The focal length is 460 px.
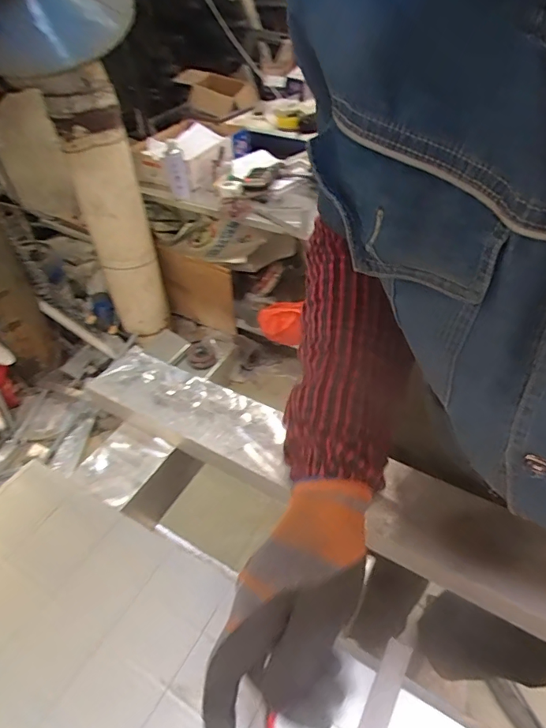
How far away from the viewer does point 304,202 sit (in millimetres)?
1525

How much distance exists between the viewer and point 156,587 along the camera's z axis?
0.456 meters

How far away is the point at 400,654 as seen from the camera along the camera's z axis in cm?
38.7

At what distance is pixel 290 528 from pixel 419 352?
15.6 centimetres

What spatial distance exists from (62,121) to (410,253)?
4.542 feet

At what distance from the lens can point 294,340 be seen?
1.711 meters

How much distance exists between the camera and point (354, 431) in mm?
355

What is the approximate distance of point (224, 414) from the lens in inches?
24.88

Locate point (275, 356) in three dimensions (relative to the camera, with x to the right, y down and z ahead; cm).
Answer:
(1.1, -3.0, 181.6)

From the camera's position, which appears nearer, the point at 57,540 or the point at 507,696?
the point at 57,540

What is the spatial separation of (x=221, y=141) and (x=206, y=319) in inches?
28.67

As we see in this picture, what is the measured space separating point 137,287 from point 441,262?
61.11 inches

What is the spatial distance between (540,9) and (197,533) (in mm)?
1307

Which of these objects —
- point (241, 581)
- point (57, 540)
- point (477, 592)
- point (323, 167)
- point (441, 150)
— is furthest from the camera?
point (57, 540)

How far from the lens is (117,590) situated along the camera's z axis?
0.456m

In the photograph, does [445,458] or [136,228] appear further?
[136,228]

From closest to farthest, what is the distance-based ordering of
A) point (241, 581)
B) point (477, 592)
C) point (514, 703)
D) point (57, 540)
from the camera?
point (241, 581), point (477, 592), point (57, 540), point (514, 703)

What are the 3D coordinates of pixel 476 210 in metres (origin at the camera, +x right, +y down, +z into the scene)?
(0.097, -0.073, 0.217)

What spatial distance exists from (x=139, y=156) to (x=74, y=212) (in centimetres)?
103.8

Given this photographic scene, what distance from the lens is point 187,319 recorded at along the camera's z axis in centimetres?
194.7

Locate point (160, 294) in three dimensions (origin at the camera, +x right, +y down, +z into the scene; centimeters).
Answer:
(-43.7, -27.1, 176.9)

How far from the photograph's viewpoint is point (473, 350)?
252 millimetres

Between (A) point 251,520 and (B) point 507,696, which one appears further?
(A) point 251,520
